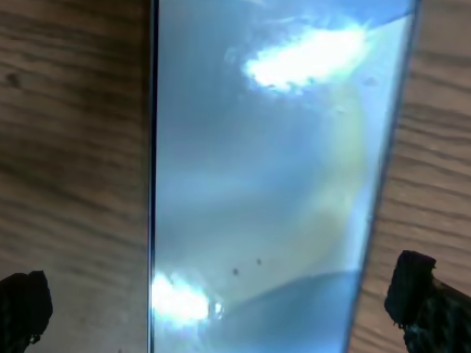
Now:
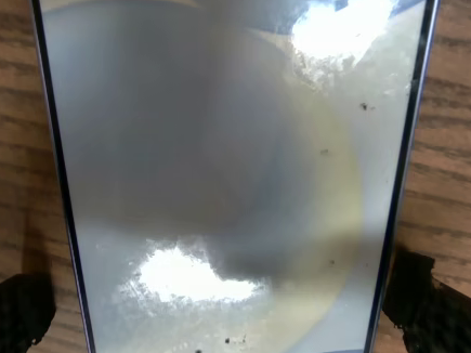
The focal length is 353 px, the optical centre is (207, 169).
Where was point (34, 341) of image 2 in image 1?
on the gripper
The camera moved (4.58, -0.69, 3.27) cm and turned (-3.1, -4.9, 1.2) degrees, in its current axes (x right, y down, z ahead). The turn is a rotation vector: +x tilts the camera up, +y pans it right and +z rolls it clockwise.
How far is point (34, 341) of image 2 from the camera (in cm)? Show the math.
Match in image 1: it moves with the camera, so can't triangulate
Depth by eye ≈ 9.1 cm
